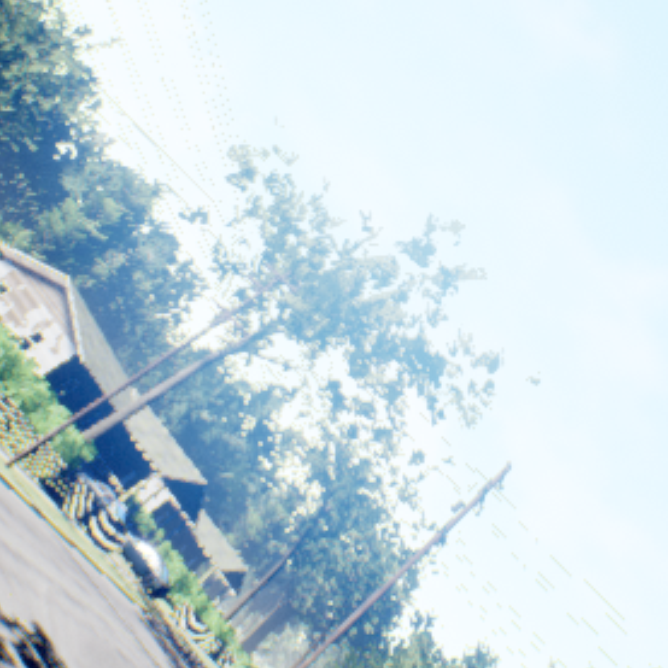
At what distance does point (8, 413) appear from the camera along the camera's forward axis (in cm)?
3049

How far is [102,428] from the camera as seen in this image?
3850 centimetres

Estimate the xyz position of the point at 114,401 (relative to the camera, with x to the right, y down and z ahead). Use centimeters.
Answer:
(-1434, 399, 5578)

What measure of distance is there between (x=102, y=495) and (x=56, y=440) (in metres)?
15.6

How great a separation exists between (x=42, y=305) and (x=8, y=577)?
122ft

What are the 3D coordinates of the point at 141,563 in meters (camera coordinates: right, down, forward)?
(-11.13, 13.21, 51.12)

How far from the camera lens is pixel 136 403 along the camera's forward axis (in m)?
39.1

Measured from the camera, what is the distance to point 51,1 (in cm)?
7420

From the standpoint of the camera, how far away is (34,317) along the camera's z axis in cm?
5270

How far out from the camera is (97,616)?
26.6 m

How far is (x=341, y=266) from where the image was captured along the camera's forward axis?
36400 millimetres

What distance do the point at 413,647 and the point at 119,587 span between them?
60.8 feet

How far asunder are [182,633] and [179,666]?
578 inches

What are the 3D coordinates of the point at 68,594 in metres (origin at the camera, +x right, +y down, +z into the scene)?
(-7.16, 6.98, 24.13)

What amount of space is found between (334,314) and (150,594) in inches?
927

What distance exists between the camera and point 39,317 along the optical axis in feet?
173

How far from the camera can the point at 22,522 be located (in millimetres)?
25127

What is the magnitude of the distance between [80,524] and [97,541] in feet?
9.09
